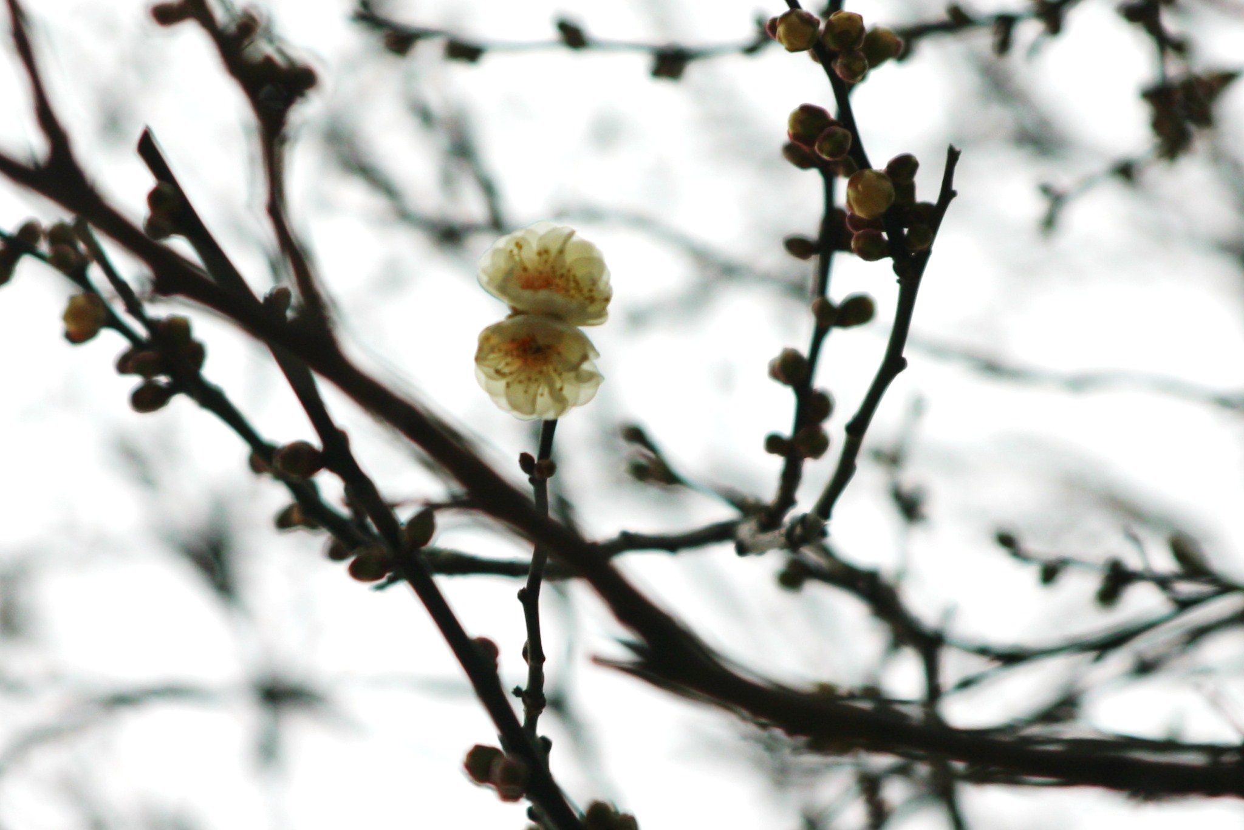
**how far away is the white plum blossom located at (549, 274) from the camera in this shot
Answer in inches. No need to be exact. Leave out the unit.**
10

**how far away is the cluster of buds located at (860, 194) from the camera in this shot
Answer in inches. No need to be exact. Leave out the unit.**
8

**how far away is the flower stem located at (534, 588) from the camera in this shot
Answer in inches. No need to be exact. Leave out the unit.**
8

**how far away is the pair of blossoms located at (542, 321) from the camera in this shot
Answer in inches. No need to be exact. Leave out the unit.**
10

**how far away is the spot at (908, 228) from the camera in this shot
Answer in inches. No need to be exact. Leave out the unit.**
9

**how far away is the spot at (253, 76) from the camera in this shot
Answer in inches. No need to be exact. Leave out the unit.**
9

